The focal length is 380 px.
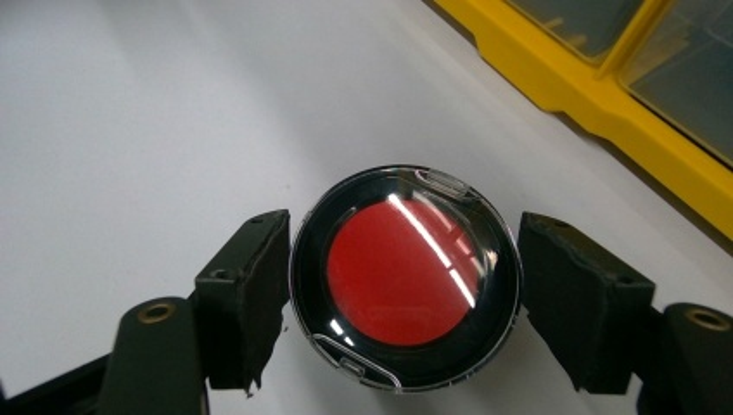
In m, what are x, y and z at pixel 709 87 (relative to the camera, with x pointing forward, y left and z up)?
(0.139, -0.128, 0.045)

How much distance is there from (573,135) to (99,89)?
247 millimetres

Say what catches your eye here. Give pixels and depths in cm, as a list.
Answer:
- round red-centred case (407,279): 8.2 cm

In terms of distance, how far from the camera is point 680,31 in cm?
13.7

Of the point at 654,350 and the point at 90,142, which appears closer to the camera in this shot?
the point at 654,350

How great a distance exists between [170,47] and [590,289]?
0.24m

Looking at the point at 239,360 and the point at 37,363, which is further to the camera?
the point at 37,363

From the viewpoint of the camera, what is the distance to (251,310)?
0.07 metres

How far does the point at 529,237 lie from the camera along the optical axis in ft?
0.30

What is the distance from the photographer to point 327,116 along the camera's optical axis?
0.19m

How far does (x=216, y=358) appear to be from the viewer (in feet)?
0.22

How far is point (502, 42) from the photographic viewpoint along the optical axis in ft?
0.62

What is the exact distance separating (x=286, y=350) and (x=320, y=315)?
0.07 m

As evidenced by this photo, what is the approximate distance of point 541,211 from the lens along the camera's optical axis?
162 millimetres

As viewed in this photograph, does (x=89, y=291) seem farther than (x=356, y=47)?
No

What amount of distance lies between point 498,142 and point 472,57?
2.37 inches

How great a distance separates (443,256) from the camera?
0.08 meters

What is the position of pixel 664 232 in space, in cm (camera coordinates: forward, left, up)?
(15.7, -12.6, -1.1)
